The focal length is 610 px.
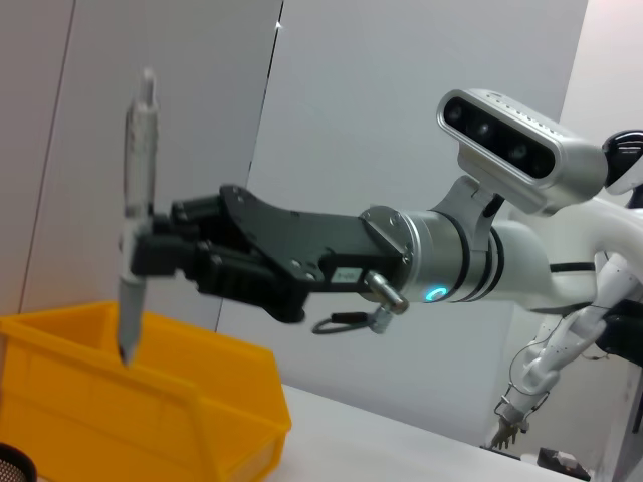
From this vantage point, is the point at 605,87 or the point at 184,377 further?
the point at 605,87

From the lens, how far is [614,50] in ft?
7.502

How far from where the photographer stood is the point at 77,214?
1.819ft

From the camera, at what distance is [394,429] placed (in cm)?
76.9

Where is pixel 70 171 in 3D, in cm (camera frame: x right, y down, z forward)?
(-21.1, -6.3, 53.3)

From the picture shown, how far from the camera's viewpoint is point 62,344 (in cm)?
46.5

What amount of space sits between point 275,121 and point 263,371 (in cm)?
43.7

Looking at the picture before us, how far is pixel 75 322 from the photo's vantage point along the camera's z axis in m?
0.563

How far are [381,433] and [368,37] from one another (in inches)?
20.58

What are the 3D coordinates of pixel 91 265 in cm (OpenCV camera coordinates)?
(-21.4, 2.1, 59.0)

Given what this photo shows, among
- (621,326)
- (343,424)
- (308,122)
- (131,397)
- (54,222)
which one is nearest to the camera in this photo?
(131,397)

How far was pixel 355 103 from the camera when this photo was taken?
2.782 feet

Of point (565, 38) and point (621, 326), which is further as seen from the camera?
point (621, 326)

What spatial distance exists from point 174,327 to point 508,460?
44.2 centimetres

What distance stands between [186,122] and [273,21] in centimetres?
25.4

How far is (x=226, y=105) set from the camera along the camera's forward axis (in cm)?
77.9

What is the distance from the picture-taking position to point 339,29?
85.5cm
